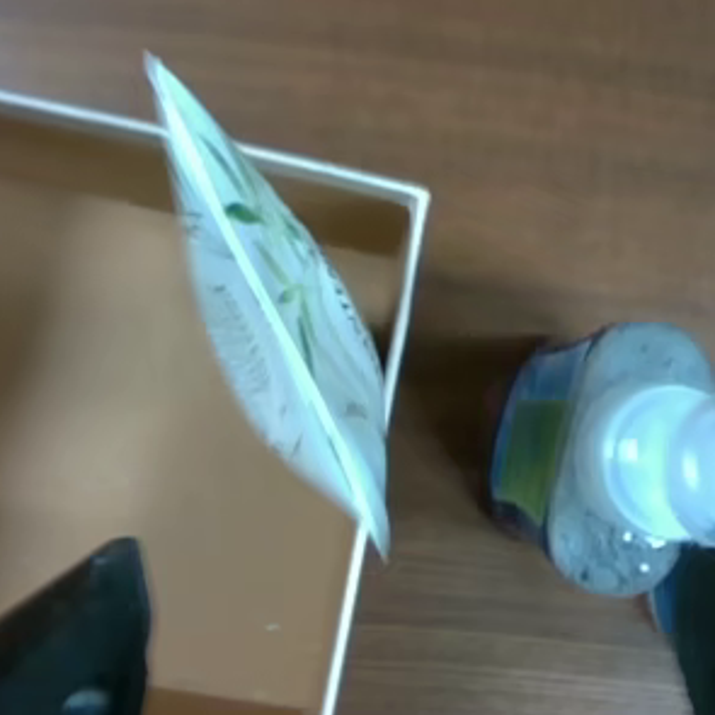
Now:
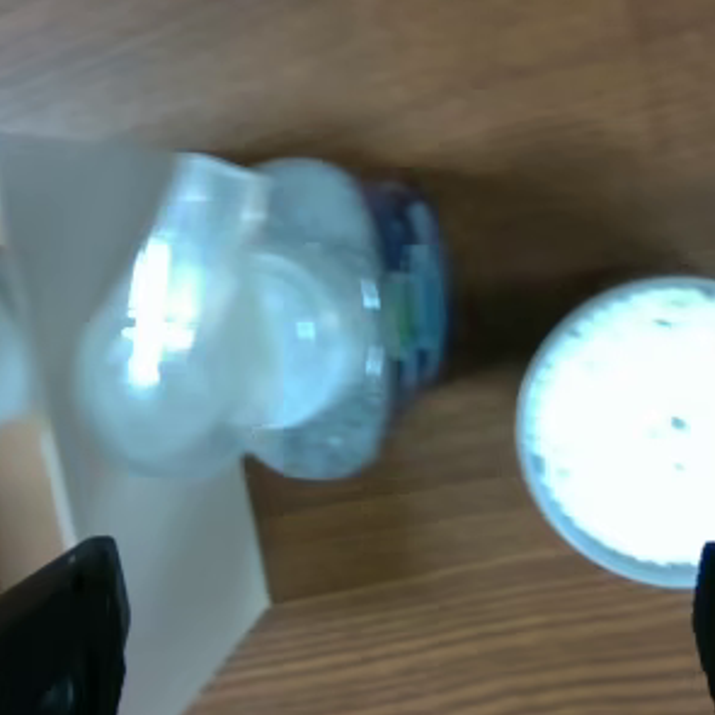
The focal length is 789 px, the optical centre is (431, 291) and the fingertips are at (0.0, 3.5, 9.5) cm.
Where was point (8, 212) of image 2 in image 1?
[415, 272]
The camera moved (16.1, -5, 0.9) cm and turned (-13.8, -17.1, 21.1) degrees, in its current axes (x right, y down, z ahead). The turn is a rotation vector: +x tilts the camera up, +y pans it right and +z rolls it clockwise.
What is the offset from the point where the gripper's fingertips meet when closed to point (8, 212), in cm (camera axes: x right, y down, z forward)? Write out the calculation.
In image 1: (415, 272)
Lens distortion: small
With the camera's turn undone = (415, 272) rotated by (13.8, 17.1, -21.1) degrees = (612, 38)
Parallax in x = 612 − 8 = 604 px
Pixels from centre = 612 − 431 = 181 px
Depth = (focal length × move right − pixels from centre × move ahead) / parallax = (789 × 16.1 − 181 × 0.9) / 604 = (12702.9 − 162.9) / 604 = 12540 / 604 = 20.8 cm
Right of the camera = (x − centre x) × depth / focal length = (8 − 431) × 20.8 / 789 = -11.2 cm
Down from the camera = (y − centre y) × depth / focal length = (212 − 291) × 20.8 / 789 = -2.1 cm
Offset = (right, down, depth) − fingertips = (-11.2, -2.1, 20.8) − (0.0, 3.5, 9.5) = (-11.2, -5.6, 11.3) cm
Between the fingers? no
